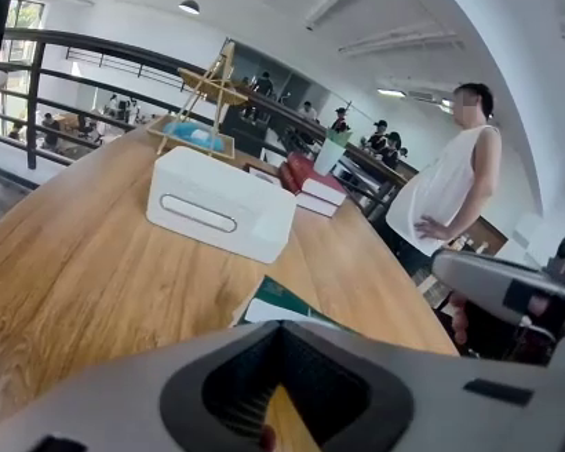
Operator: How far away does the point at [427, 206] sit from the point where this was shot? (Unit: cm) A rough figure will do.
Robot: 83 cm
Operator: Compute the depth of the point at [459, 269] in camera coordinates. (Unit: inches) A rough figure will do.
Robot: 4 in
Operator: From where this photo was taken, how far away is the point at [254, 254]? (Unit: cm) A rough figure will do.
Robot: 37 cm
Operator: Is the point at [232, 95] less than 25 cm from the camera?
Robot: No
